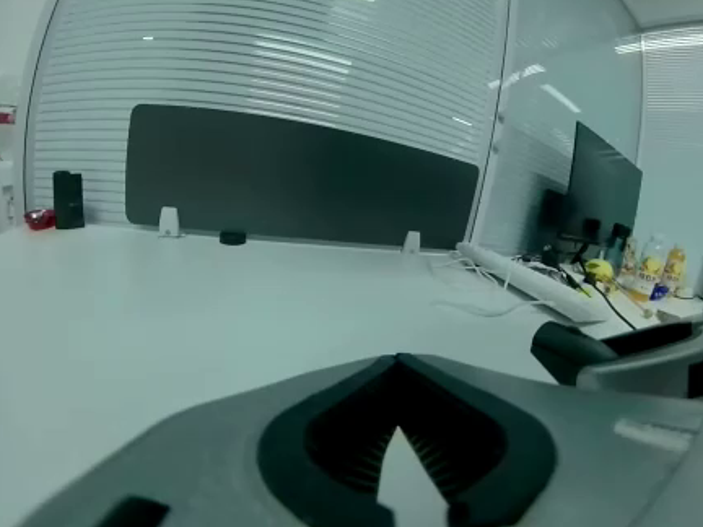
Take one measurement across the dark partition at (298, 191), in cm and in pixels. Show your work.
Physical span ≈ 23.1 cm
Edges: (293, 239), (306, 124)
Span in the image = √((306 − 293)² + (239 − 124)²) = 116 px
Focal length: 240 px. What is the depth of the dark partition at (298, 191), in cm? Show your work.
Depth = focal length × physical span / span in the image = 240 × 23.1 / 116 = 47.8 cm
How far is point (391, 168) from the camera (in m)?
0.52
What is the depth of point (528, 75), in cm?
62.3
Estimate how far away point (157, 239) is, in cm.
35.9
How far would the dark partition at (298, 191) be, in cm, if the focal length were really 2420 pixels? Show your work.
Depth = focal length × physical span / span in the image = 2420 × 23.1 / 116 = 481.9 cm
